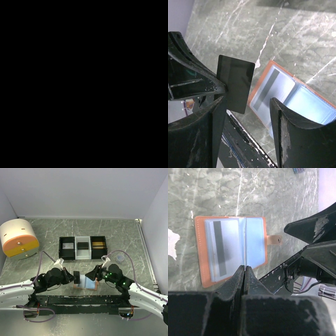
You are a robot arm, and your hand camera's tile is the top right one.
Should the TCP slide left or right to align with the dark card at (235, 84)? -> left
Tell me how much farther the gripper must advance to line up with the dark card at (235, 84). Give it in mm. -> 47 mm
